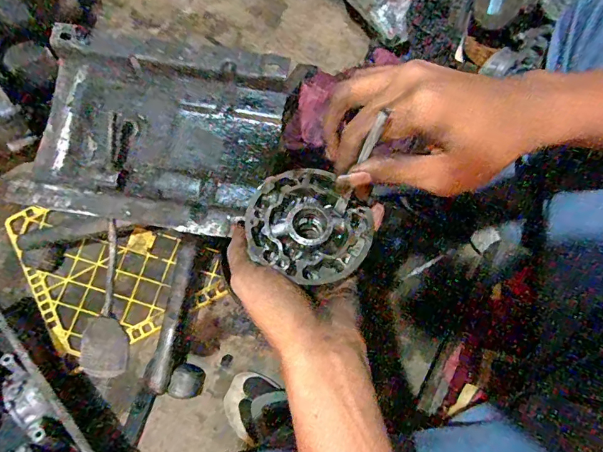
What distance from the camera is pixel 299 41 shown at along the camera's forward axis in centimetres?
87.5

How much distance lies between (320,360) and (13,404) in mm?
604

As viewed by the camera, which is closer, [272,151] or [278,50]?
[272,151]

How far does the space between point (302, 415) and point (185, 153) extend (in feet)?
0.859

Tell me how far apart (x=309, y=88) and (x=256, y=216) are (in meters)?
0.477

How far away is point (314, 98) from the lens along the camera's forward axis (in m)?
0.728

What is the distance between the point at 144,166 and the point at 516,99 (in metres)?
0.317

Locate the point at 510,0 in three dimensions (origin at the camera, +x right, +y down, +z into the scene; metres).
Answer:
(0.356, -0.385, 0.704)

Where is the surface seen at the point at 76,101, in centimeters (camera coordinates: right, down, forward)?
(-21.5, -11.9, 40.3)

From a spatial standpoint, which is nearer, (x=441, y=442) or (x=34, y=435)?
(x=441, y=442)

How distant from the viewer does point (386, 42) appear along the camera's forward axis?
0.768m

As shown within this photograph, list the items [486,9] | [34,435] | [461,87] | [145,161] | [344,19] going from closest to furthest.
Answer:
[461,87]
[145,161]
[34,435]
[486,9]
[344,19]

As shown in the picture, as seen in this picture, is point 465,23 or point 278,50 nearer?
point 465,23

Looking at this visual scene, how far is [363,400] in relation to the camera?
0.270 meters

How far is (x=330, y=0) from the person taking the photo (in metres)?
0.860

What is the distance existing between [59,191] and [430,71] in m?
0.325

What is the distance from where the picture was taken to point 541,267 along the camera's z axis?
0.503m

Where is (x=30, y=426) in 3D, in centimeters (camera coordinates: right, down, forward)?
(-40.1, 29.8, 62.9)

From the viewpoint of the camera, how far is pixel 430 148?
25.2 cm

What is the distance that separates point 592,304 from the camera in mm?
452

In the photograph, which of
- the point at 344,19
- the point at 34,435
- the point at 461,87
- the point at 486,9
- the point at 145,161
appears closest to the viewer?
the point at 461,87

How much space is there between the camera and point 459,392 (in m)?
0.494

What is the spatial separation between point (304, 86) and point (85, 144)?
16.93 inches
